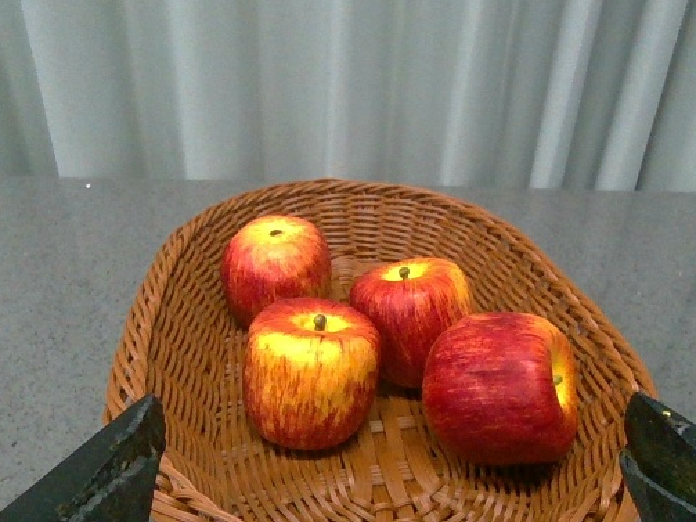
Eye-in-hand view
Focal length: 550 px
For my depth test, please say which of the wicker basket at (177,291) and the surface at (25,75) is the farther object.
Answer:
surface at (25,75)
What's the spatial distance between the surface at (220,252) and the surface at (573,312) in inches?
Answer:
9.2
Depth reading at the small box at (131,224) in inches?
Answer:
Not visible
